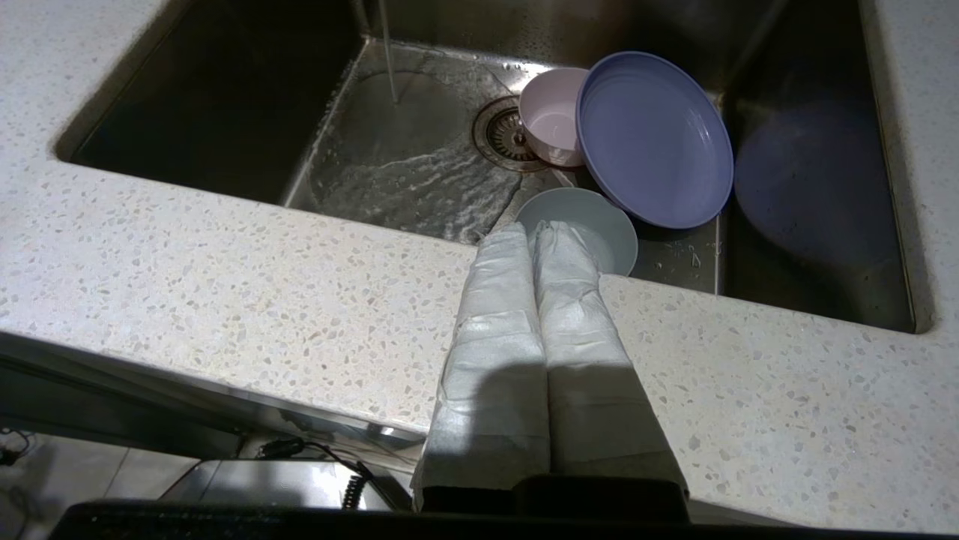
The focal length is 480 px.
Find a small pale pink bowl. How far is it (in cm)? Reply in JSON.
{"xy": [551, 112], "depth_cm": 59.0}
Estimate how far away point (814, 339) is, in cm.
23.2
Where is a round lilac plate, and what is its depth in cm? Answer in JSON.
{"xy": [652, 139], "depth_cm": 51.4}
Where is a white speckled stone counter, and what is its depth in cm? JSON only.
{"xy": [224, 299], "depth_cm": 24.7}
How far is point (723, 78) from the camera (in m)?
0.588
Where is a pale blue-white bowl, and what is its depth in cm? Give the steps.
Location: (599, 224)
Edges: (529, 199), (637, 251)
Size in the image = sqrt((637 - 529)^2 + (251 - 199)^2) = 120 px
True size ≈ 11.9 cm
Distance = focal length * true size / size in the image = 480 * 11.9 / 120 = 47.6 cm
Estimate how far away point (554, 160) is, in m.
0.545
